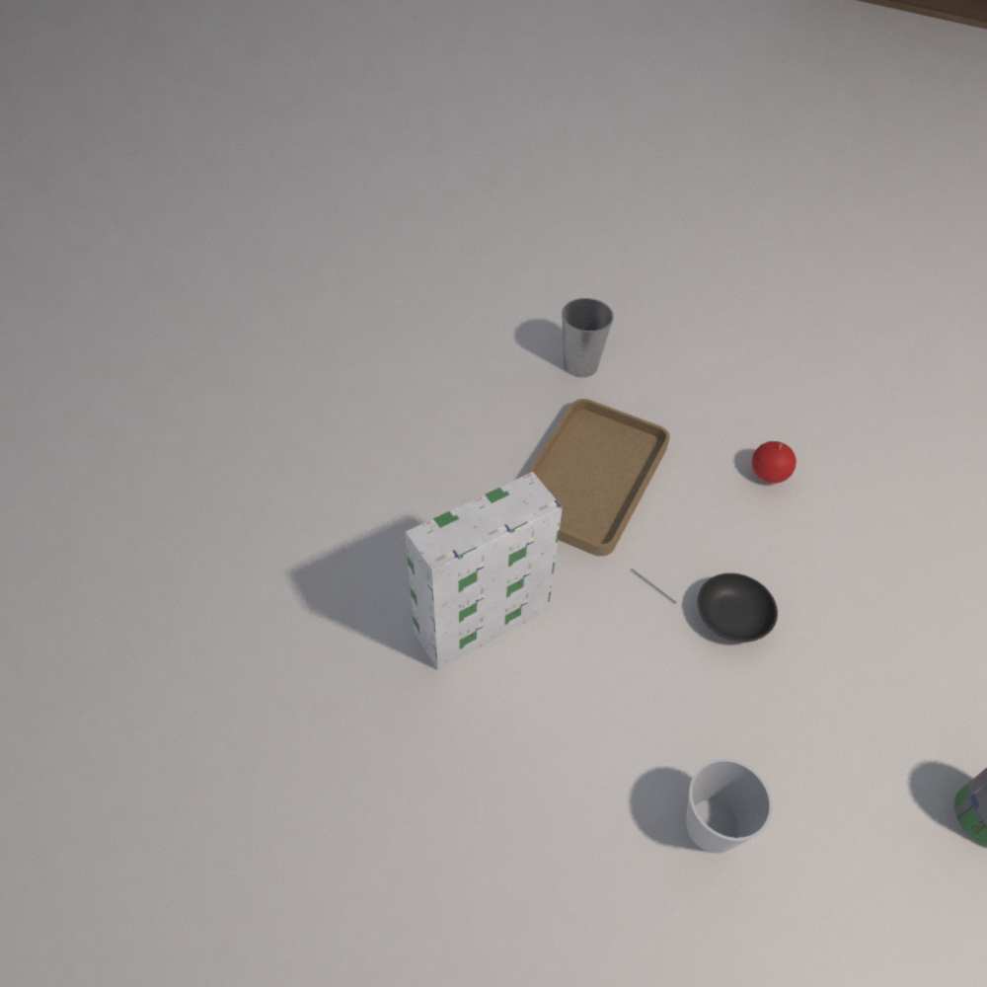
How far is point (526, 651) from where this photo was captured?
1.09 metres

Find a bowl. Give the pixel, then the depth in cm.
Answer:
(737, 607), 113.6 cm

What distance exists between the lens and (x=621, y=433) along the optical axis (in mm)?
1321

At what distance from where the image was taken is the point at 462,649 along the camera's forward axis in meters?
1.07

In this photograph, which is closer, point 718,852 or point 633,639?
point 718,852

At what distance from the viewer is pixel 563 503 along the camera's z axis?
1.24 meters

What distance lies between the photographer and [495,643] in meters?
1.10

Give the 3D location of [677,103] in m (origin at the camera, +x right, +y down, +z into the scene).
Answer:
(0.405, -0.859, 1.943)

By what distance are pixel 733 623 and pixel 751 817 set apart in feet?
0.85

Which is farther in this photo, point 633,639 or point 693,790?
point 633,639

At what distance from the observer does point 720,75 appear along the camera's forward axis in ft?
6.65

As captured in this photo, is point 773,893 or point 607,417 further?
point 607,417

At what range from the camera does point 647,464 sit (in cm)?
128.5

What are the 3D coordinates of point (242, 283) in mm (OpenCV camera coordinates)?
(-434, -362, 1526)

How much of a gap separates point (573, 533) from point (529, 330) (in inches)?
17.12

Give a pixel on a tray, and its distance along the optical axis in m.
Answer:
(598, 472), 1.274 m

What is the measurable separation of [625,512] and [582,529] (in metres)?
0.07

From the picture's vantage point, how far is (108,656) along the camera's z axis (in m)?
1.08

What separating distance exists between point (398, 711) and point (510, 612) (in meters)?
0.18
